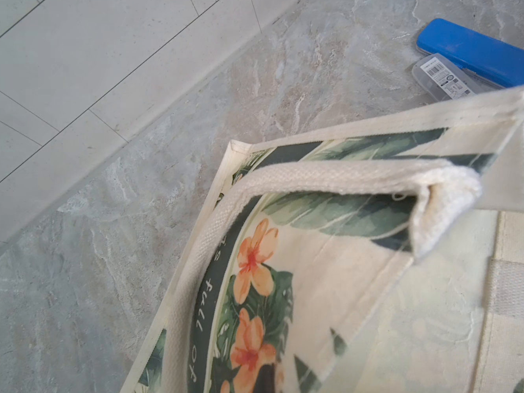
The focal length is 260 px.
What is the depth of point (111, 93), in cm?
44.1
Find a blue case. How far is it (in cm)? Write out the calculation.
Pixel: (510, 67)
Edge pixels: (474, 72), (487, 36)
Span in the image = √((487 − 474)² + (72 − 36)²) = 38 px
True span ≈ 5.2 cm
Depth = focal length × true span / span in the image = 260 × 5.2 / 38 = 35.6 cm
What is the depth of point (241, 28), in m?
0.478
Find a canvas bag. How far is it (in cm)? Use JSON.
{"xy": [338, 204], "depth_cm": 10.1}
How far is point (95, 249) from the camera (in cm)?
43.4
